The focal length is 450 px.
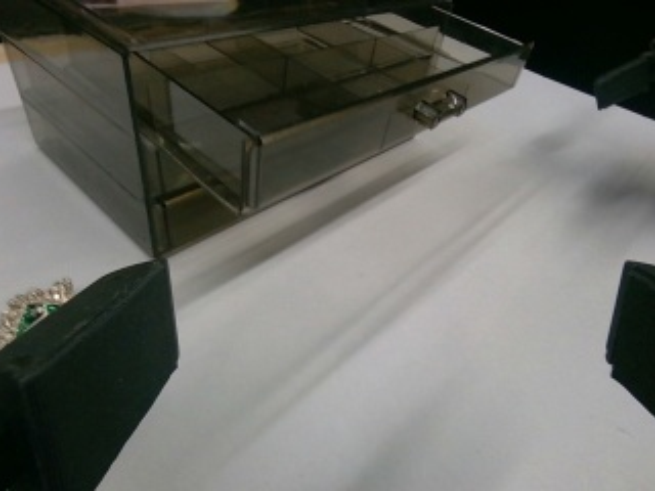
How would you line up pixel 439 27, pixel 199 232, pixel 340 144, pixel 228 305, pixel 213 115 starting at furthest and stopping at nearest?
pixel 439 27 → pixel 199 232 → pixel 228 305 → pixel 340 144 → pixel 213 115

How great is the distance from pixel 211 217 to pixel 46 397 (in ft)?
0.62

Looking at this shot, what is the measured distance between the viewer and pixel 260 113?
221 millimetres

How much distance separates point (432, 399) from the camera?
194 mm

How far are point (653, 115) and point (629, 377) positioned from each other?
0.59 meters

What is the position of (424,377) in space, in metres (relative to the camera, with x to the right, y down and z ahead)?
(0.045, 0.061, 0.203)

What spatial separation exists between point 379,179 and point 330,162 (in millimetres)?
149

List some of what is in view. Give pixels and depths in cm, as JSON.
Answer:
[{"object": "knob", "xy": [437, 105], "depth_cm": 21.0}]

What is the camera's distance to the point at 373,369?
0.664 ft

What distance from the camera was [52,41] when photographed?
198 millimetres

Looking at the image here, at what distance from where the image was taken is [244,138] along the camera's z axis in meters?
0.14

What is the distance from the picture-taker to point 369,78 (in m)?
0.27

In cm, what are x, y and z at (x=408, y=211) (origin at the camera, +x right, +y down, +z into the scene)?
(5.4, -2.3, 29.6)

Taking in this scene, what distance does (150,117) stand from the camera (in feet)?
0.58

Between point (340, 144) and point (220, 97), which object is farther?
point (220, 97)

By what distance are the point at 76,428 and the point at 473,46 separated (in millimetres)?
306

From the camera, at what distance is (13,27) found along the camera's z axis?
0.22m

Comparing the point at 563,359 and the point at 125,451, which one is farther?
the point at 563,359
